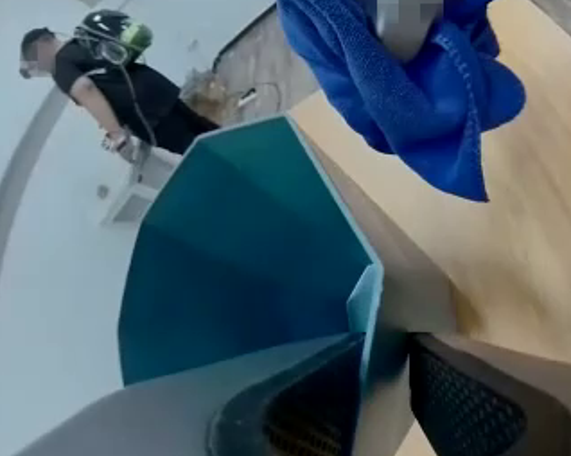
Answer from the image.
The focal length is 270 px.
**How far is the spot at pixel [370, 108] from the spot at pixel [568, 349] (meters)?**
0.338 m.

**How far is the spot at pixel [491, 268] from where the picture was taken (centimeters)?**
27.1 cm.

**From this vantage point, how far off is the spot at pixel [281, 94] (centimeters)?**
222.0 cm.

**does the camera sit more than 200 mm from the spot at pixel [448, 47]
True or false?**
False.

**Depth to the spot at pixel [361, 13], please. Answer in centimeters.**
9.8 cm.

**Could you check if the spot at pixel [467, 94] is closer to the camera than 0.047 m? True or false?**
False.

